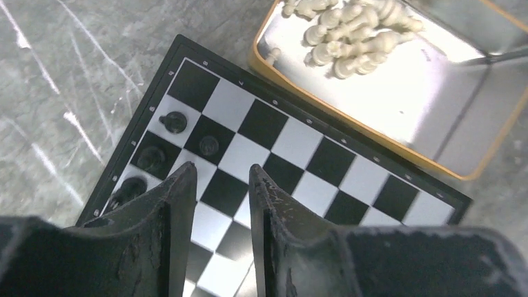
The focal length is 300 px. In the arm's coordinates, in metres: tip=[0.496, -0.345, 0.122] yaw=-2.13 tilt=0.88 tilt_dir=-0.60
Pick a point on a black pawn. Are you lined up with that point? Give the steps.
Black pawn: pixel (173, 121)
Spot straight below the gripper: (222, 154)
Error right in the picture ≈ -0.038 m
Error up in the picture ≈ 0.026 m
Picture right, in the arm's axes = (cos(yaw), sin(yaw)) = (cos(-2.13), sin(-2.13)) = (-0.531, -0.848)
Picture up, in the arm's axes = (-sin(yaw), cos(yaw)) = (0.848, -0.531)
Move = error right · picture right + error up · picture up = -0.038 · (-0.531, -0.848) + 0.026 · (0.848, -0.531) = (0.042, 0.018) m
Target = tip + move = (0.496, -0.345) + (0.042, 0.018) = (0.538, -0.327) m
Length of the move = √(0.042² + 0.018²) = 0.046 m
Lined up (within 0.02 m)? 0.046 ≥ 0.02, so no
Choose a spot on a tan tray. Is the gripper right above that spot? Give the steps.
Tan tray: pixel (437, 103)
Spot straight below the gripper: (222, 154)
Error right in the picture ≈ 0.188 m
Error up in the picture ≈ 0.043 m
Picture right, in the arm's axes = (cos(yaw), sin(yaw)) = (cos(-2.13), sin(-2.13)) = (-0.531, -0.848)
Picture up, in the arm's axes = (-sin(yaw), cos(yaw)) = (0.848, -0.531)
Move = error right · picture right + error up · picture up = 0.188 · (-0.531, -0.848) + 0.043 · (0.848, -0.531) = (-0.063, -0.182) m
Target = tip + move = (0.496, -0.345) + (-0.063, -0.182) = (0.433, -0.527) m
Length of the move = √((-0.063)² + (-0.182)²) = 0.193 m
Lined up (within 0.02 m)? 0.193 ≥ 0.02, so no
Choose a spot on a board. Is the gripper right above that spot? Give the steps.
Board: pixel (350, 179)
Spot straight below the gripper: (222, 154)
Error right in the picture ≈ 0.105 m
Error up in the picture ≈ -0.021 m
Picture right, in the arm's axes = (cos(yaw), sin(yaw)) = (cos(-2.13), sin(-2.13)) = (-0.531, -0.848)
Picture up, in the arm's axes = (-sin(yaw), cos(yaw)) = (0.848, -0.531)
Move = error right · picture right + error up · picture up = 0.105 · (-0.531, -0.848) + (-0.021) · (0.848, -0.531) = (-0.074, -0.078) m
Target = tip + move = (0.496, -0.345) + (-0.074, -0.078) = (0.422, -0.423) m
Length of the move = √((-0.074)² + (-0.078)²) = 0.108 m
Lined up (within 0.02 m)? 0.108 ≥ 0.02, so no
